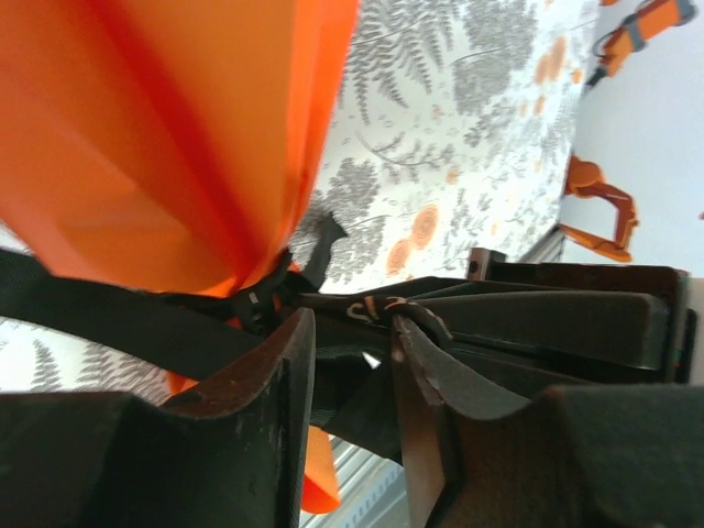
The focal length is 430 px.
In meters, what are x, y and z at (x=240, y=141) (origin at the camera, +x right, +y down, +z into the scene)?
(-0.035, -0.040, 0.141)

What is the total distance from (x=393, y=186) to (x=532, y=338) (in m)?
0.200

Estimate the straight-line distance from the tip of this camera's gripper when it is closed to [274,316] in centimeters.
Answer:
3.9

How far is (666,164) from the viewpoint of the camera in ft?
2.021

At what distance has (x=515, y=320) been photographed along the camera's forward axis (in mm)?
145

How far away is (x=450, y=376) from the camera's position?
9.0 cm

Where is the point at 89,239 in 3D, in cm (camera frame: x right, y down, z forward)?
(-7.8, -0.8, 12.9)

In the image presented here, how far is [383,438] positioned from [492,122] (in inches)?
13.52

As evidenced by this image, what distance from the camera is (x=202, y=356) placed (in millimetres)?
157

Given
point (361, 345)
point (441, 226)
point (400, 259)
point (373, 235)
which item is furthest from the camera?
point (441, 226)

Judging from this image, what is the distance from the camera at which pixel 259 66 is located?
5.08 inches

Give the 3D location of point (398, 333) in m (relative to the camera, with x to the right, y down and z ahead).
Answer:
(0.016, 0.021, 0.134)

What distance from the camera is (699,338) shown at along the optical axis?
0.441 feet

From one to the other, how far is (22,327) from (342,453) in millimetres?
297

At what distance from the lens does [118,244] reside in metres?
0.135

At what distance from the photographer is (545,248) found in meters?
0.693

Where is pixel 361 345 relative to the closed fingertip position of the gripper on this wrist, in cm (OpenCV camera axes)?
(0.4, 1.0, 0.5)

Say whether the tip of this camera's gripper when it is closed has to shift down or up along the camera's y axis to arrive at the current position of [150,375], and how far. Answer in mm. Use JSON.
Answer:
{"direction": "down", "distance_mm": 37}

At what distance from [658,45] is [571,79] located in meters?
0.148

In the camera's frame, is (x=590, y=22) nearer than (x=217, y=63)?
No

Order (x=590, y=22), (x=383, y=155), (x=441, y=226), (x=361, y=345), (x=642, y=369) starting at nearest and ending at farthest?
(x=642, y=369) < (x=361, y=345) < (x=383, y=155) < (x=441, y=226) < (x=590, y=22)

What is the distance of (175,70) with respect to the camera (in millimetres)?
127

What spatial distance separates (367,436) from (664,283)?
0.362ft

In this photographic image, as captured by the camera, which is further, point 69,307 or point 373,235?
point 373,235

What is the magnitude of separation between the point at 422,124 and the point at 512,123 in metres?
0.170

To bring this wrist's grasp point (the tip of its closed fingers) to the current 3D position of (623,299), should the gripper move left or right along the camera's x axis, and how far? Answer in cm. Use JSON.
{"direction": "right", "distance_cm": 8.1}

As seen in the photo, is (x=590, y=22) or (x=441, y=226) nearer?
(x=441, y=226)
